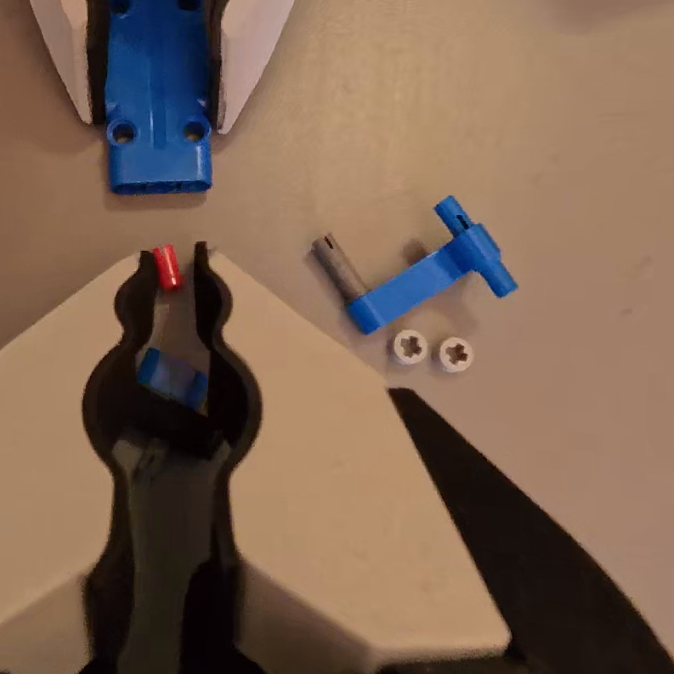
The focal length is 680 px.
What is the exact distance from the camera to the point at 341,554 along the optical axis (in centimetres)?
7.4

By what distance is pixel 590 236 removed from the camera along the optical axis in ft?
0.570

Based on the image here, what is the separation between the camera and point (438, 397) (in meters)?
0.159

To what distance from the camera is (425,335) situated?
0.161 m

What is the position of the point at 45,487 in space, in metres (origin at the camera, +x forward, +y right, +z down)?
(0.074, -0.034, 0.017)

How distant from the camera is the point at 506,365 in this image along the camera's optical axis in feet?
0.538

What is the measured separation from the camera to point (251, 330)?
4.21 inches

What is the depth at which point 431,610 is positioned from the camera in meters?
0.071

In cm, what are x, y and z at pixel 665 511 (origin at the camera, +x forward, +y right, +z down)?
(16.7, 6.5, 3.7)

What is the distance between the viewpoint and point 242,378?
0.097m

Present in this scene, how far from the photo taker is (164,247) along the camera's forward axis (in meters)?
0.145
